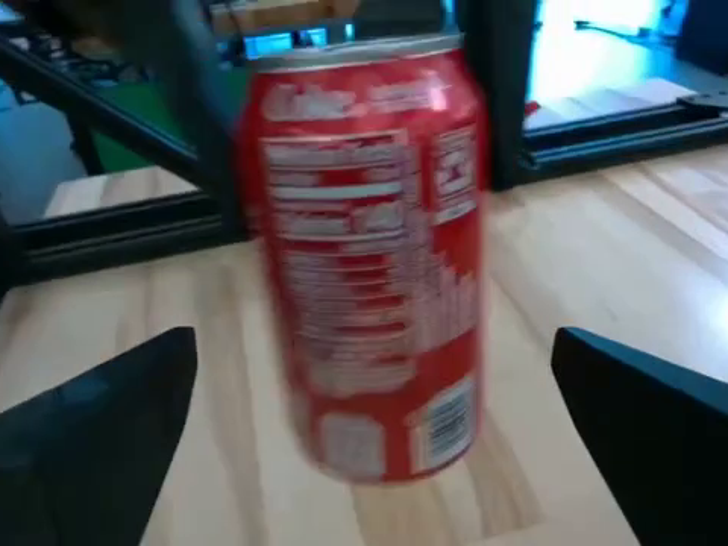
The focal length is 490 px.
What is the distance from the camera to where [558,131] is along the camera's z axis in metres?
0.507

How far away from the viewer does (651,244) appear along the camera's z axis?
15.43 inches

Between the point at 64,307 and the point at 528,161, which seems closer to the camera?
the point at 64,307

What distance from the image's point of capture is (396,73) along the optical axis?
96mm

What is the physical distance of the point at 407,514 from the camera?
0.238 metres

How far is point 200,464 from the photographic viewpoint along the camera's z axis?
26.3 cm

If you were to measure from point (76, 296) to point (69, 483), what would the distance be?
1.219 ft

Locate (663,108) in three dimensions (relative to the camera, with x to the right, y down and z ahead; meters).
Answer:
(0.321, -0.177, 0.540)

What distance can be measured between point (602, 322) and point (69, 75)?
0.392 meters

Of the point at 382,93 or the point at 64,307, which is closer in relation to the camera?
the point at 382,93

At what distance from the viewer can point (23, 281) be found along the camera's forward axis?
1.286 ft

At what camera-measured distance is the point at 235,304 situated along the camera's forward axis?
0.364 meters

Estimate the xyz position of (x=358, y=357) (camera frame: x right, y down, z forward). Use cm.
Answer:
(-0.1, 1.9, 11.0)

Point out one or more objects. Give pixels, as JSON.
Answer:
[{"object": "can", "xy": [366, 249]}]

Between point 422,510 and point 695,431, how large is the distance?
19.1cm

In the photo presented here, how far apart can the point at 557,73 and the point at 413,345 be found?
326.7cm

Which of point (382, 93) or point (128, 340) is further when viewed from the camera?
point (128, 340)

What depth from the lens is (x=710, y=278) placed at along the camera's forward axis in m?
0.357
